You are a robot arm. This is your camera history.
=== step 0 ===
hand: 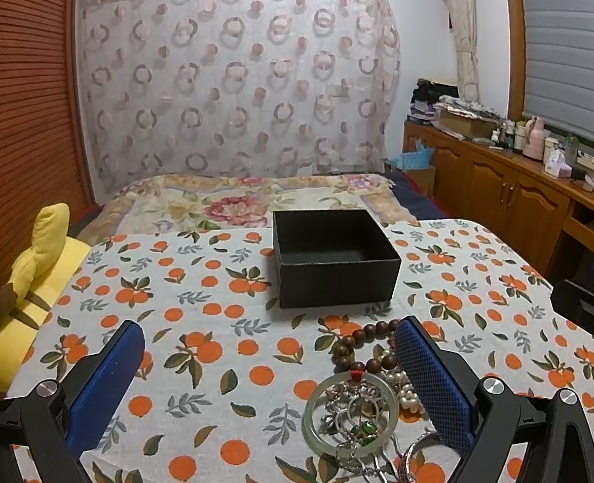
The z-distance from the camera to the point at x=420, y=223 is 52 cm.
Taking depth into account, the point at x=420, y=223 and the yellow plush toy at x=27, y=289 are 71 cm apart.
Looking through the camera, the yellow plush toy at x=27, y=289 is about 38 cm away.
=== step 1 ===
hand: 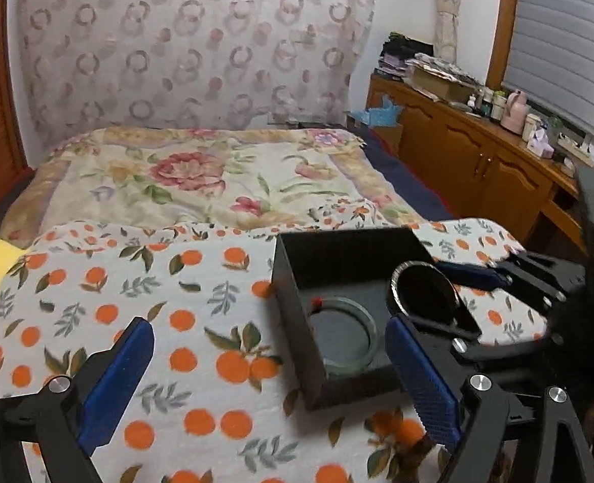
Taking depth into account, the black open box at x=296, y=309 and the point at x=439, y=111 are 176 cm apart.
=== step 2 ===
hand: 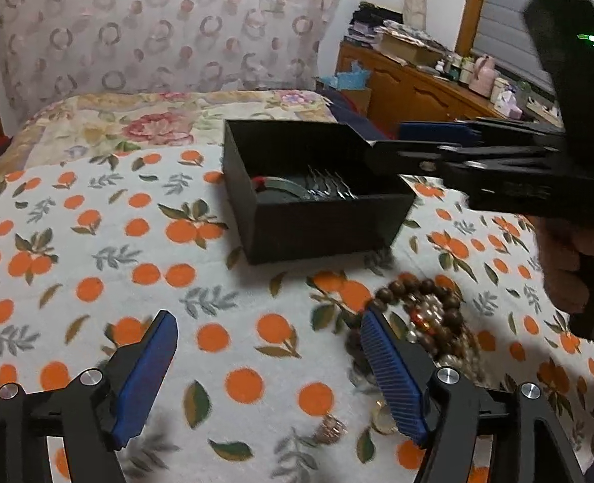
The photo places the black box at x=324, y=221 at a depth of 21 cm.
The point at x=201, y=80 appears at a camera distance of 181 cm.
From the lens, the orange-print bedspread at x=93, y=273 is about 18 cm away.
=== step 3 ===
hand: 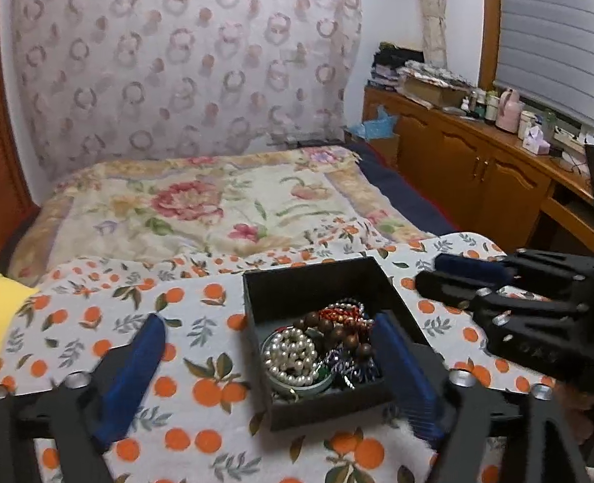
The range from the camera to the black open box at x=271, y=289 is 28 cm.
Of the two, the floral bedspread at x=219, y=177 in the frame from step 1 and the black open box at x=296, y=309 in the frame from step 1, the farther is the floral bedspread.
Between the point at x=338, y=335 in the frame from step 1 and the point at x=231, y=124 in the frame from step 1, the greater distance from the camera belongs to the point at x=231, y=124 in the frame from step 1.
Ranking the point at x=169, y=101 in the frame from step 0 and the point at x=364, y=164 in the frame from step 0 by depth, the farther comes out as the point at x=364, y=164 in the frame from step 0.
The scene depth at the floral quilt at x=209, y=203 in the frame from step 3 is 103 cm.
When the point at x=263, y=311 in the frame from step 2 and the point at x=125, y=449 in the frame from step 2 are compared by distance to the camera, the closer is the point at x=125, y=449 in the frame from step 2.
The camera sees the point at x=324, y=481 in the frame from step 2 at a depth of 12 cm.
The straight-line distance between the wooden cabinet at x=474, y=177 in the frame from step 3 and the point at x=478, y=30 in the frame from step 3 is 104 cm.
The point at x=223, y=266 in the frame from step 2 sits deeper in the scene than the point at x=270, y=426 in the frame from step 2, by 7 cm.
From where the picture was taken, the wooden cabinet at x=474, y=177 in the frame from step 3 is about 139 cm away.
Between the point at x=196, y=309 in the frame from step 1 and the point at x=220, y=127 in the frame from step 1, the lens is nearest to the point at x=196, y=309 in the frame from step 1.
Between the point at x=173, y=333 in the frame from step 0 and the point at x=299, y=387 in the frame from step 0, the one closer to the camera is the point at x=299, y=387 in the frame from step 0.
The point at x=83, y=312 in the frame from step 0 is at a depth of 29 cm.
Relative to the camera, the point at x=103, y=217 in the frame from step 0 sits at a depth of 102 cm.
